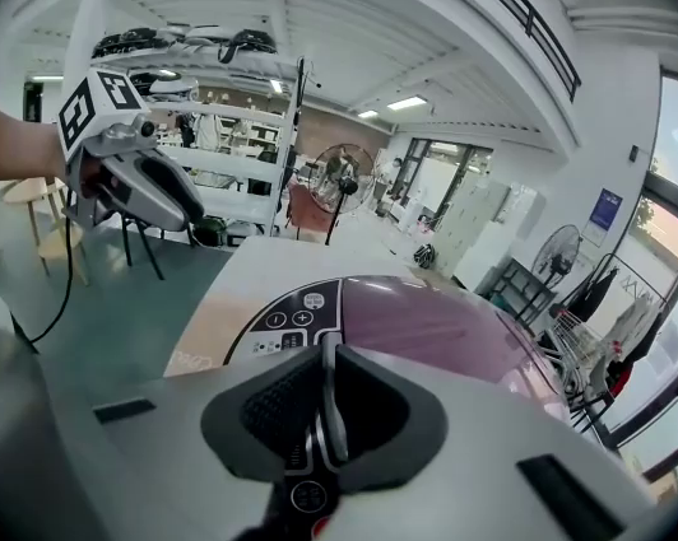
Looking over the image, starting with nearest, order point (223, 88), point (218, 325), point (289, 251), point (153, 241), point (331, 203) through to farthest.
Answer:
point (218, 325), point (289, 251), point (153, 241), point (331, 203), point (223, 88)

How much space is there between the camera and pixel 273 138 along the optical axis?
507.3cm

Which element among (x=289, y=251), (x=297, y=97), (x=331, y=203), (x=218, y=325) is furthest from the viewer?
(x=331, y=203)

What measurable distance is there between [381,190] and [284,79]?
4241 mm

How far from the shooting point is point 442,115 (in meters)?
3.187

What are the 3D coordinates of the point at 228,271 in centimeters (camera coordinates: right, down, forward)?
(-27.8, 0.7, 44.7)

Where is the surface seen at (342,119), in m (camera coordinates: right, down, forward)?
(0.130, -4.406, 4.682)

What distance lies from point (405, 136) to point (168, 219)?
6477 millimetres

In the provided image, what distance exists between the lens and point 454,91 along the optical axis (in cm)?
203.4

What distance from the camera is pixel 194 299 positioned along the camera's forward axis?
111.8 cm

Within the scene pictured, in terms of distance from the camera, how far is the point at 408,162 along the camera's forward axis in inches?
196.32

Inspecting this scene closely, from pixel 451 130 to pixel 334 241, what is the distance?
3865mm

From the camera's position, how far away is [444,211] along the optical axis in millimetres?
4045

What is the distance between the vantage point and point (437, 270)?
3298 millimetres

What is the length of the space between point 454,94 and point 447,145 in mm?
1890

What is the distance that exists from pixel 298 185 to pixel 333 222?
664 millimetres

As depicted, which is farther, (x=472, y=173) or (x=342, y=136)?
(x=342, y=136)

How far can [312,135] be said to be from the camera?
4.901 metres

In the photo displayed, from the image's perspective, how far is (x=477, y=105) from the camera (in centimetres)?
210.5

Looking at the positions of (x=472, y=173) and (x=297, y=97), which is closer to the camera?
(x=297, y=97)

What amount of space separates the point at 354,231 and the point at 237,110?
2996mm

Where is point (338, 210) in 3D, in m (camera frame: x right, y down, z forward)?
(-0.004, -0.640, 2.001)

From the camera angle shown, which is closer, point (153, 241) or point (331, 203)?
point (153, 241)
